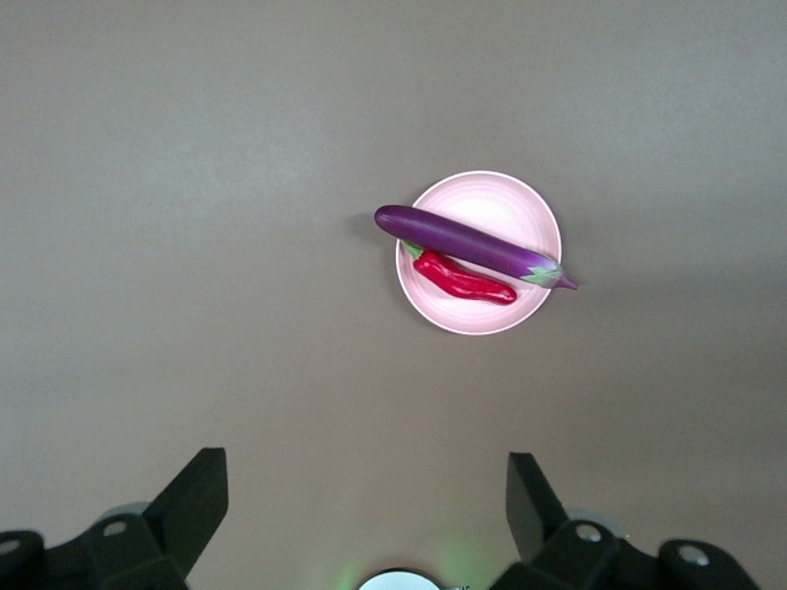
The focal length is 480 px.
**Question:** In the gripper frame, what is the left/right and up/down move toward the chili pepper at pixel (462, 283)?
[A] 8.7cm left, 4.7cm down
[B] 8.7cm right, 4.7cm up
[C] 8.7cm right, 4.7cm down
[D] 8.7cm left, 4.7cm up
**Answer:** [B]

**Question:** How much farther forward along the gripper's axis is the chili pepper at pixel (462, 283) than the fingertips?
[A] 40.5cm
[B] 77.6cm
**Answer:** [A]

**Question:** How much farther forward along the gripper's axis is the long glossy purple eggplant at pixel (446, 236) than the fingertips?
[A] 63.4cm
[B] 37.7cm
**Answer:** [B]

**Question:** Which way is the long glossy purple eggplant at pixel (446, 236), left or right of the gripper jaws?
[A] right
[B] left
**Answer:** [A]

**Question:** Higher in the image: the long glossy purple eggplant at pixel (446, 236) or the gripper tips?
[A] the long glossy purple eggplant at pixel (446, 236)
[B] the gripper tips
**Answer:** [A]

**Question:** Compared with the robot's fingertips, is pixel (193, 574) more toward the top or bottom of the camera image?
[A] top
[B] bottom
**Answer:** [B]

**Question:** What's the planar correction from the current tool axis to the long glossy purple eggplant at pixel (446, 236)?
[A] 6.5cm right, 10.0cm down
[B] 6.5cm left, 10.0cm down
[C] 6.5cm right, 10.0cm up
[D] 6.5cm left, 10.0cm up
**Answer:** [C]

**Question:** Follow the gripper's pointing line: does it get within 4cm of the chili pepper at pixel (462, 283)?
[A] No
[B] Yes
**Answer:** [A]

